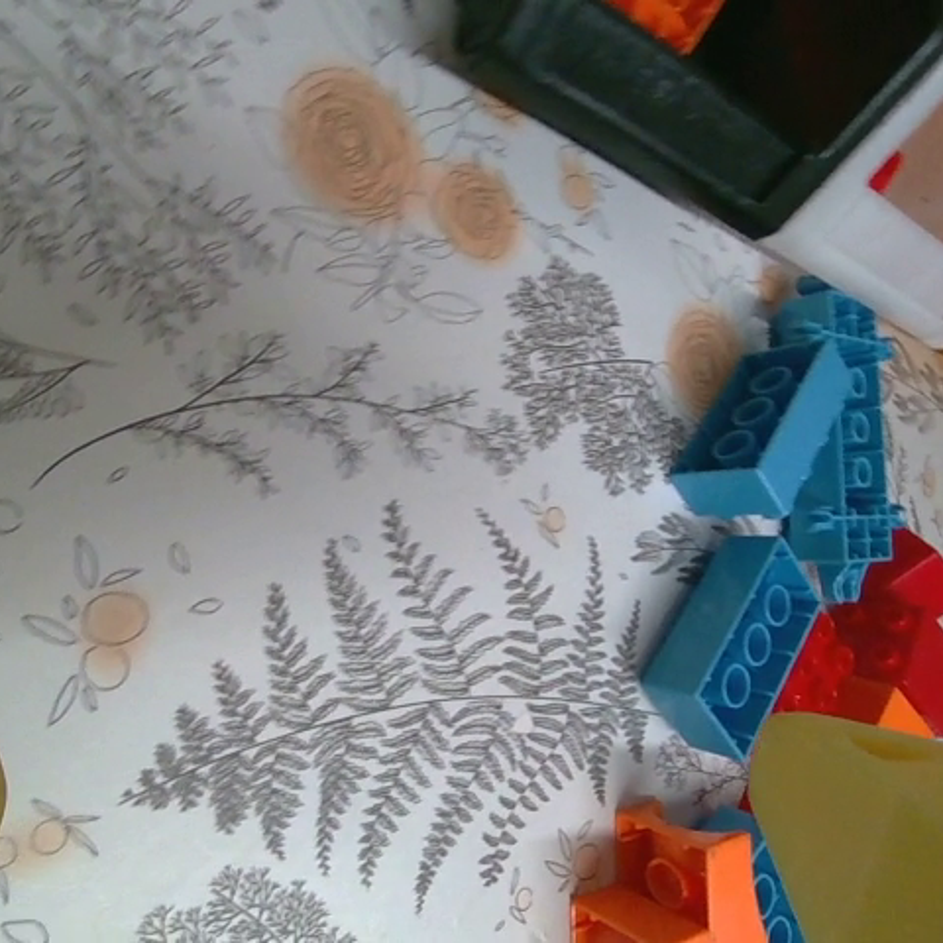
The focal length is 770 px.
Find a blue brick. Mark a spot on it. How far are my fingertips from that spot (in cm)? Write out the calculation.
Where the fingertips would meet: pixel (379, 752), depth ≈ 9.4 cm
Blue brick: pixel (721, 663), depth ≈ 22.7 cm
Forward = object depth − fingertip depth = 22.7 − 9.4 = 13.3 cm
Right of the fingertips ≈ 10.5 cm
Down from the fingertips ≈ 2.3 cm
Total distance = √(forward² + right² + down²) = √(13.3² + 10.5² + 2.3²) = 17.1 cm
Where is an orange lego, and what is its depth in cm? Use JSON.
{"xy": [682, 888], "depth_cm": 20.8}
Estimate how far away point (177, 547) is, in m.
0.166
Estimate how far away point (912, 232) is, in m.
0.256
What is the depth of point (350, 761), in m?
0.184
